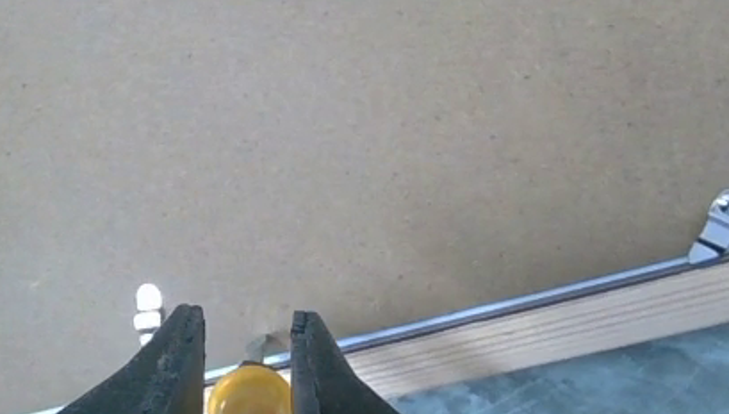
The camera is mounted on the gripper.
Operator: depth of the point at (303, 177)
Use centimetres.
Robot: 22.8 centimetres.
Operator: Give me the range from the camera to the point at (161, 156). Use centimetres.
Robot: 23.3 centimetres.
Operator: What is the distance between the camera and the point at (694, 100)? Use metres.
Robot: 0.216 metres.
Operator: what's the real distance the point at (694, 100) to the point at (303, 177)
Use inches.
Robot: 4.2 inches.
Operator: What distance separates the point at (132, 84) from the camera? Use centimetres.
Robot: 23.4 centimetres.
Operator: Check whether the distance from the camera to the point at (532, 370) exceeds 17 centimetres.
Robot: Yes.
